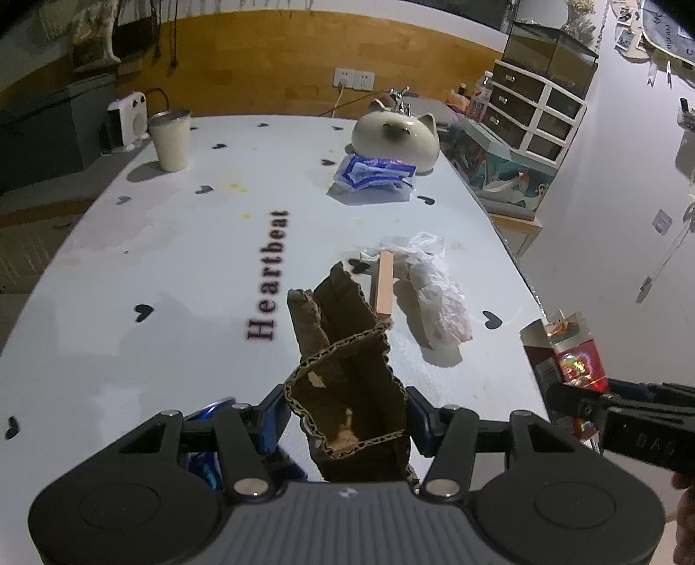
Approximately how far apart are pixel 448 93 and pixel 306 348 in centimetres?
153.3

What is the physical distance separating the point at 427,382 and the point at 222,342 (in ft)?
0.653

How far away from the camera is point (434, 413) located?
0.350 feet

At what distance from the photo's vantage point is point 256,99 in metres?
1.146

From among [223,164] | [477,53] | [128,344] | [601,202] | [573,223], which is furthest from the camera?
[477,53]

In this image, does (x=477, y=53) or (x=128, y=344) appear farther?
(x=477, y=53)

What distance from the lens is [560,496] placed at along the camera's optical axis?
48mm

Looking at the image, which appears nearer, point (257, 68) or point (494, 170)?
point (494, 170)

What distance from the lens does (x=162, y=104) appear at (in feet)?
3.505

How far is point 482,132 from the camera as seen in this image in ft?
2.983

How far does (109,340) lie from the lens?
10.67 inches

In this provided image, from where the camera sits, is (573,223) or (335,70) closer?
(573,223)

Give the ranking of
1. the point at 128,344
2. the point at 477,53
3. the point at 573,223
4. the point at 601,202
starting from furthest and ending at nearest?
the point at 477,53, the point at 573,223, the point at 601,202, the point at 128,344

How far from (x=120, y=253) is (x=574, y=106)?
4.193 ft

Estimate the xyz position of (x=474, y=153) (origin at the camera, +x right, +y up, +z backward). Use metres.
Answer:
(0.444, 0.566, -0.962)

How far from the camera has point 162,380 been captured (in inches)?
10.15

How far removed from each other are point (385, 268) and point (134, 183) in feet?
1.597

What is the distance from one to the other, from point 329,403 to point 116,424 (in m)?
0.221

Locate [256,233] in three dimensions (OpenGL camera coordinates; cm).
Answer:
(-11.8, 10.9, -40.3)

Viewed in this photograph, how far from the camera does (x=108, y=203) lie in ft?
1.383

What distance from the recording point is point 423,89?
1.159 m

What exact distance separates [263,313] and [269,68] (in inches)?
50.88

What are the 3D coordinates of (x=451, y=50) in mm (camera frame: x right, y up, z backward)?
(460, 1163, -1000)
